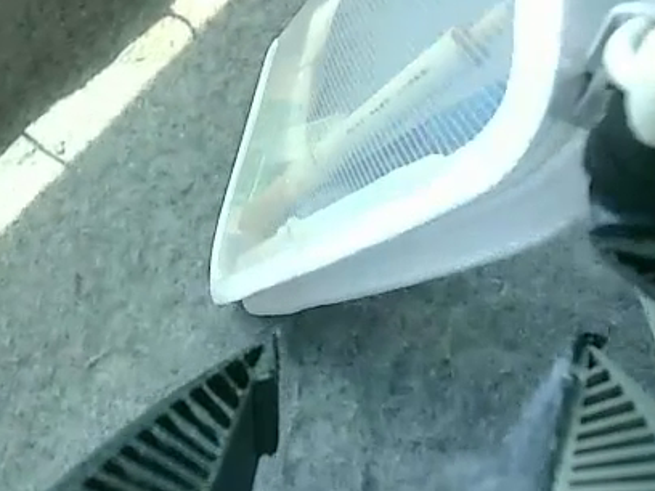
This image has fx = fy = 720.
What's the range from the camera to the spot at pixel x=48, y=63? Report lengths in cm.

I'd say 39.2 centimeters.

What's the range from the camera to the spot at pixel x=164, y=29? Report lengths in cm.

I'd say 37.3 centimeters.

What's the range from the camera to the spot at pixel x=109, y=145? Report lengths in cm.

I'd say 35.5 centimeters.

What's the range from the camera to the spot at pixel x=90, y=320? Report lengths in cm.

I'd say 32.0 centimeters.

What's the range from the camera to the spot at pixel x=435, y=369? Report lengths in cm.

I'd say 26.4 centimeters.

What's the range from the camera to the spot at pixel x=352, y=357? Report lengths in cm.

I'd say 27.5 centimeters.

